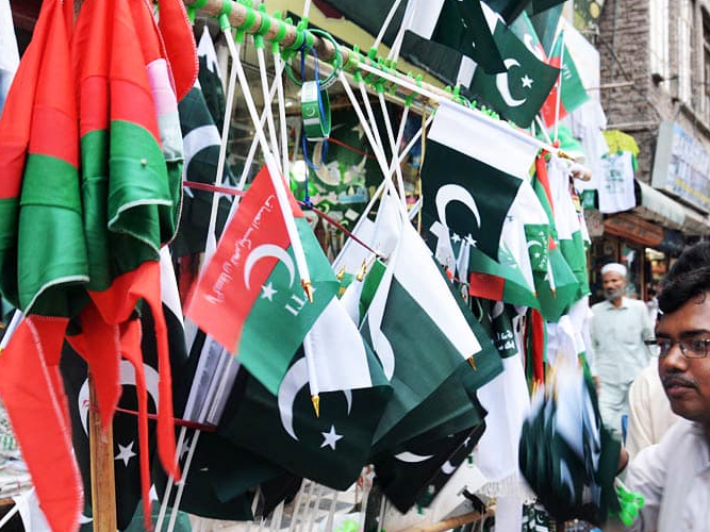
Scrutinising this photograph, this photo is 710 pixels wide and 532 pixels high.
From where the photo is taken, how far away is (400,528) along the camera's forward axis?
2.56 metres

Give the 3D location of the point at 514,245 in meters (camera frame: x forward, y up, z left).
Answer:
(2.89, 0.07, -0.57)

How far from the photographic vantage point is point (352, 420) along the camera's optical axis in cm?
189

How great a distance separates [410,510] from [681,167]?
12577mm

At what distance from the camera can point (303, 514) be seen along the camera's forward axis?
230 centimetres

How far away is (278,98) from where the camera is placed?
217cm

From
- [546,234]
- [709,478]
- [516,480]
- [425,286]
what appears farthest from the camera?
[546,234]

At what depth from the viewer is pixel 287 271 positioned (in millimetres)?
1766

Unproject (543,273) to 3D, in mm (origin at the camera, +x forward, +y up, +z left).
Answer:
(3062, -31, -711)

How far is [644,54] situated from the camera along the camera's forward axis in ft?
42.6

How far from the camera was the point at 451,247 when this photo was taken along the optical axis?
270cm

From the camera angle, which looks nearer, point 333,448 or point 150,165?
point 150,165

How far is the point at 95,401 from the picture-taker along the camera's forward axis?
1629mm

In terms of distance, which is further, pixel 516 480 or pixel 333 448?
pixel 516 480

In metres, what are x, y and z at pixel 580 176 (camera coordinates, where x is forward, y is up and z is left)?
(3.63, 0.40, -1.01)

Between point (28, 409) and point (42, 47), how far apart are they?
0.72 meters

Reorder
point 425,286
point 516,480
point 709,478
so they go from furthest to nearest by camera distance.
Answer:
point 516,480 > point 425,286 > point 709,478

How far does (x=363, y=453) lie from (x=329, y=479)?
0.10 m

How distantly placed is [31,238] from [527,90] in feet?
6.78

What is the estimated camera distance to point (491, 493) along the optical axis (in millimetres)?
2638

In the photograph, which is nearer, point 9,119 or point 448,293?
point 9,119

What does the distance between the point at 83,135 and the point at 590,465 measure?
187 centimetres

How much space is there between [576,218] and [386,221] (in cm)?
149
